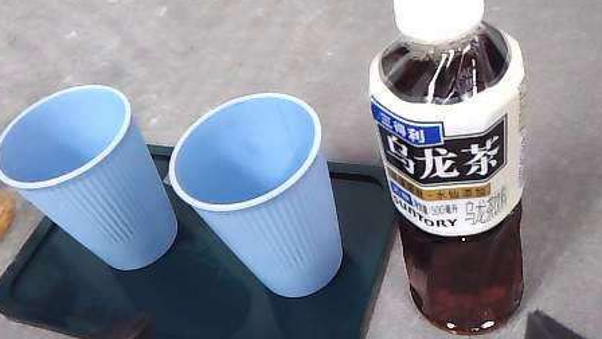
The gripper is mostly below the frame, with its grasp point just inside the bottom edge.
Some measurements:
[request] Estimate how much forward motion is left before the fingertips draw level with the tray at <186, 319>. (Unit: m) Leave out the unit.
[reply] 0.22
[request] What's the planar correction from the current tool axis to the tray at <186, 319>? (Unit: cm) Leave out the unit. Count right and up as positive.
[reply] -10, -14
